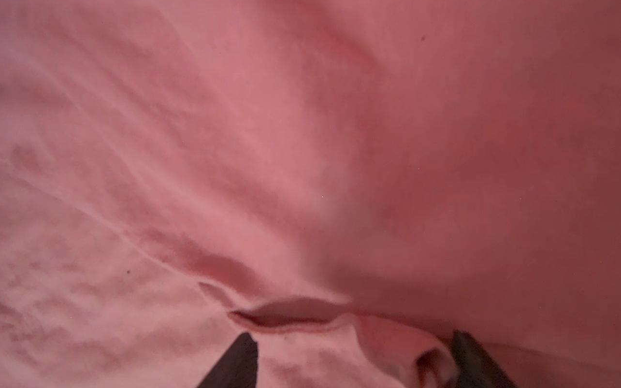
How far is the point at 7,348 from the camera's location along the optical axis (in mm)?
302

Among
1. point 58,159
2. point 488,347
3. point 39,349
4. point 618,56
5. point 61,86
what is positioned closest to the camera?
point 618,56

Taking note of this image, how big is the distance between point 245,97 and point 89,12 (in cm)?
9.5

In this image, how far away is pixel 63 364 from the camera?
24.9cm

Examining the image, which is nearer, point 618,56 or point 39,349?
point 618,56

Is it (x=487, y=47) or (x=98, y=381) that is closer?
(x=487, y=47)

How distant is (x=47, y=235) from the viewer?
0.228 metres

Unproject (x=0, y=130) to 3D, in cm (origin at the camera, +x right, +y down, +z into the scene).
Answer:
(-19.6, -4.0, 23.2)

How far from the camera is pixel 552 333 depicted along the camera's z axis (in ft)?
0.273

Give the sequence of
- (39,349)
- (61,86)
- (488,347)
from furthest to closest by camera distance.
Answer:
(39,349) → (61,86) → (488,347)

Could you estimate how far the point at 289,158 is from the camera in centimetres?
10.9

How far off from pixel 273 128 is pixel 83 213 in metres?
0.147

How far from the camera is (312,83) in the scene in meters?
0.097

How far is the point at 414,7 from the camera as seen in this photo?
8.3cm

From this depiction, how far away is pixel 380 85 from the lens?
0.304 ft

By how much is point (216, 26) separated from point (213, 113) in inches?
1.11

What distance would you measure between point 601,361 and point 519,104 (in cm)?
6.6

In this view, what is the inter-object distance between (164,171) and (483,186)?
0.117 meters

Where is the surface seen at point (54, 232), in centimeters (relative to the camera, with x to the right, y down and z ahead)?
(-15.3, 2.0, 22.3)

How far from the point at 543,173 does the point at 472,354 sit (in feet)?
0.155

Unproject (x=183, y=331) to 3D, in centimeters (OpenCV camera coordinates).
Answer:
(-5.9, 6.1, 17.1)

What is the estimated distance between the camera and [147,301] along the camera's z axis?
0.595 ft

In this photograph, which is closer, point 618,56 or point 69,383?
point 618,56
